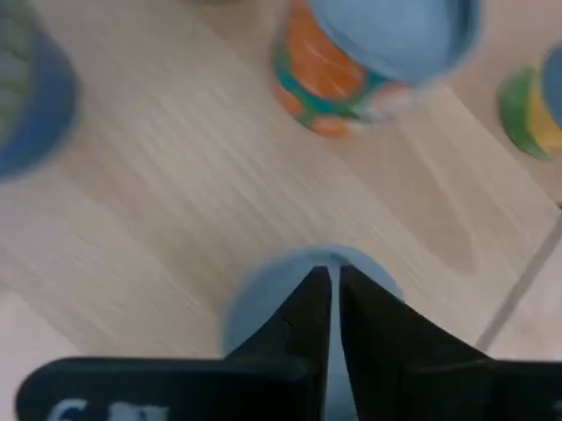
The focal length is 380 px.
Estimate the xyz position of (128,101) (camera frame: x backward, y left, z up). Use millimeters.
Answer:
(-160, 63, 46)

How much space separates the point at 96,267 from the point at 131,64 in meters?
0.09

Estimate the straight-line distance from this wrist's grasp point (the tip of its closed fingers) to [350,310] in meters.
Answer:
0.02

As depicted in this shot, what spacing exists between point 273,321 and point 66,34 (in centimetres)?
15.3

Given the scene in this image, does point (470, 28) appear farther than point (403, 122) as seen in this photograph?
No

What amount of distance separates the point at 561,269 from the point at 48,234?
11.71 inches

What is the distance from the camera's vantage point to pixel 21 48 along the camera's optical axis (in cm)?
10.9

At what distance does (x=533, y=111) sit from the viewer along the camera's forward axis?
9.00 inches

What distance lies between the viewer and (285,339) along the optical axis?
64 mm

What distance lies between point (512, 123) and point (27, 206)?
274 millimetres

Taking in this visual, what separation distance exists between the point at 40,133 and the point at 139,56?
54mm

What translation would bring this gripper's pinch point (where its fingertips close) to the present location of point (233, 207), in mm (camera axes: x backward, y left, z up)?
(-56, 35, 21)

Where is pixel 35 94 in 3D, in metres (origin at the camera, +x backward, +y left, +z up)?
(-0.121, 0.077, 0.037)

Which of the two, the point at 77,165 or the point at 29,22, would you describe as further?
the point at 77,165

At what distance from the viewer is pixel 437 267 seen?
179 millimetres

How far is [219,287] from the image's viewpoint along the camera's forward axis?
0.523 ft

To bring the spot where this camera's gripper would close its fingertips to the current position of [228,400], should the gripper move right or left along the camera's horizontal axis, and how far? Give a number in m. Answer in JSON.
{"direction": "left", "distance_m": 0.020}

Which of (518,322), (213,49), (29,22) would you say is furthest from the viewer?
(518,322)

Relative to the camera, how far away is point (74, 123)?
6.09 inches

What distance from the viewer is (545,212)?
0.638 ft

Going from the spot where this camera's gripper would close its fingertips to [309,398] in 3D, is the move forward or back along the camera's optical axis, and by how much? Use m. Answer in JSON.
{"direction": "back", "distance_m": 0.072}

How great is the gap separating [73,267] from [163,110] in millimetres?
73

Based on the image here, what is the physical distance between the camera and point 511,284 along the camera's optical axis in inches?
7.30

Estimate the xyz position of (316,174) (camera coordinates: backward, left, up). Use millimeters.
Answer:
(-173, -16, 16)

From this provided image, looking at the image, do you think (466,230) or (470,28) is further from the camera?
(466,230)

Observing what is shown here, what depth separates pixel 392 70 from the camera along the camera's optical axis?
0.12 meters

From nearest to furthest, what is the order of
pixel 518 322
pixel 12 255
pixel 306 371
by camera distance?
pixel 306 371 → pixel 12 255 → pixel 518 322
